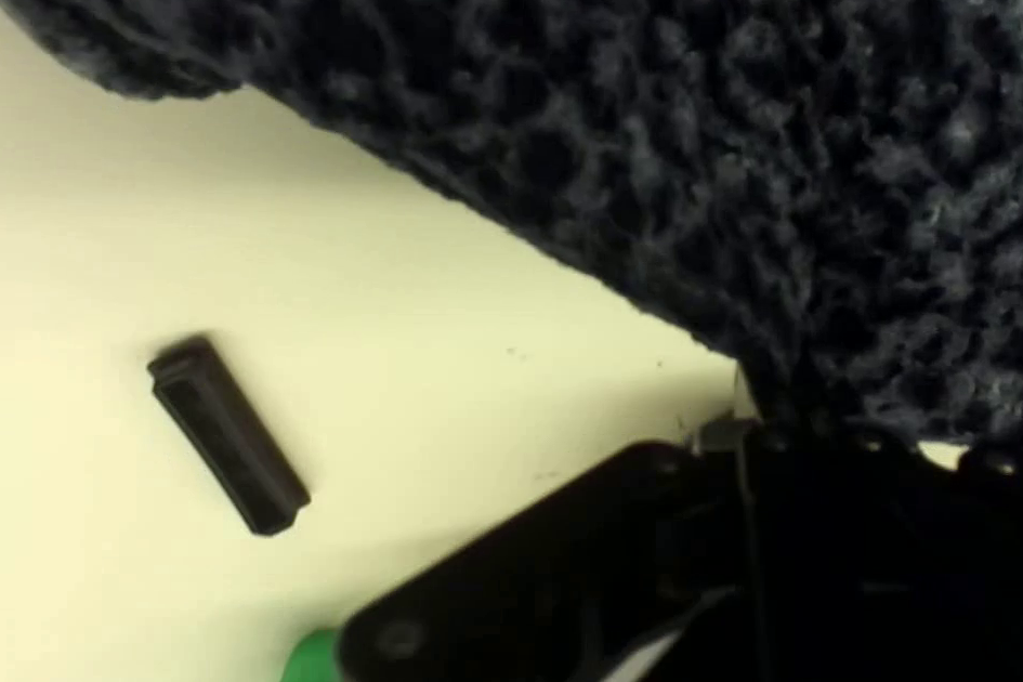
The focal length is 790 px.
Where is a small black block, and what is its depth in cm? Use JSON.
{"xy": [231, 435], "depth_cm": 25.7}
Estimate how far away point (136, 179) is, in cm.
24.2
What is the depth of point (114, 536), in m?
0.27
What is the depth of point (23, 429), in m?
0.25
